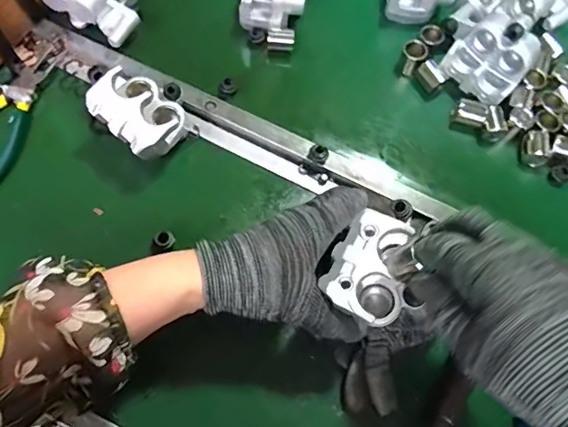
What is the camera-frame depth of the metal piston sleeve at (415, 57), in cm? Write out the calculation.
Edges: (427, 46), (402, 74)
Real span across the line of sight ≈ 4.0 cm
Span in the image = √((427 - 402)² + (74 - 46)²) = 38 px
Focal length ≈ 450 px
Depth = focal length · real span / span in the image = 450 · 4.0 / 38 = 47.4 cm
